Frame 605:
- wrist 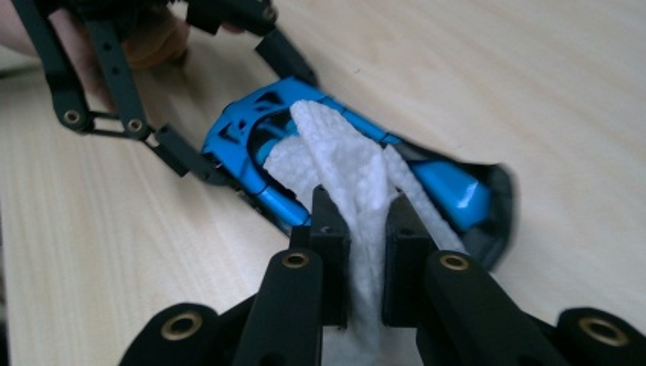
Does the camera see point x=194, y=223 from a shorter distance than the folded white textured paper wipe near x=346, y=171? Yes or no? No
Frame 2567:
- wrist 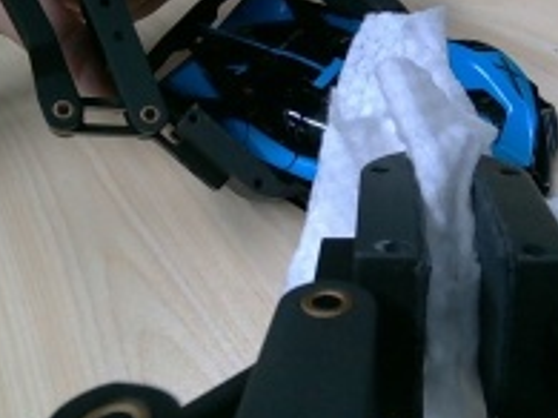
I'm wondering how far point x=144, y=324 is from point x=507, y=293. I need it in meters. 0.155 metres
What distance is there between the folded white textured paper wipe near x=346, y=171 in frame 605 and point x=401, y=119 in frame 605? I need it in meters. 0.095 metres
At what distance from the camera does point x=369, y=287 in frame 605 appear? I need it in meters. 0.083 metres
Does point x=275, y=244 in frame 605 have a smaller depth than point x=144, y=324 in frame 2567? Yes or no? Yes
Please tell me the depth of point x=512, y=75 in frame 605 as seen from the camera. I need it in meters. 0.181 metres
